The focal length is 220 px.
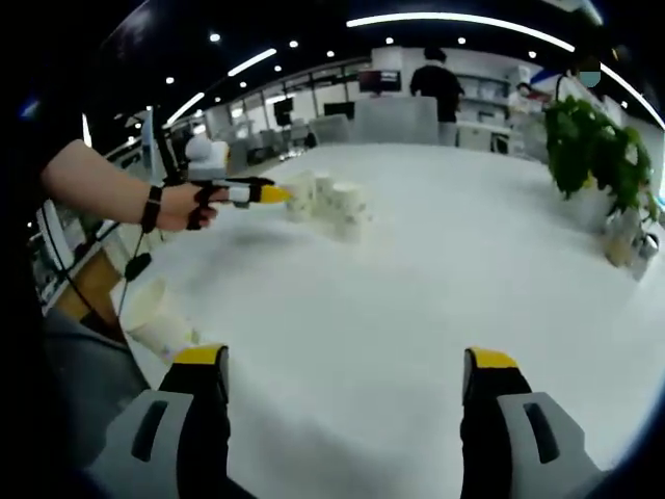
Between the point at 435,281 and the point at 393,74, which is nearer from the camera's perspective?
the point at 435,281

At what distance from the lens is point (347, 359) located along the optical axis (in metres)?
0.189

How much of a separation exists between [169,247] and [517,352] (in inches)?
27.57

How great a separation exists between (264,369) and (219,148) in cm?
31.6

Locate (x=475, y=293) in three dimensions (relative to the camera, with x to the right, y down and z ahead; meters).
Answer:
(0.155, 0.047, 0.223)

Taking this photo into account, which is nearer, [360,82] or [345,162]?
[345,162]

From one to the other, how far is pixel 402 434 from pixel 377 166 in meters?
0.687

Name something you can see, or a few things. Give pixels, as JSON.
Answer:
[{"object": "cups", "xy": [325, 205]}]

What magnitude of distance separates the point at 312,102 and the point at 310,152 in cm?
468.0

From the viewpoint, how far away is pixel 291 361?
0.635 ft

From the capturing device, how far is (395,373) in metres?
0.170

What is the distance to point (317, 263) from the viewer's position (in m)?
0.312

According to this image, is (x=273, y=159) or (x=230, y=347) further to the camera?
(x=273, y=159)

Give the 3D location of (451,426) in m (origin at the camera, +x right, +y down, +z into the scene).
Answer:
(0.086, 0.137, 0.118)

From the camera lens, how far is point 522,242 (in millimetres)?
277

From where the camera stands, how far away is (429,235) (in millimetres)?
329

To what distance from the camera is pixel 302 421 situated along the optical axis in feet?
0.468

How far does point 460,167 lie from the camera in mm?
606
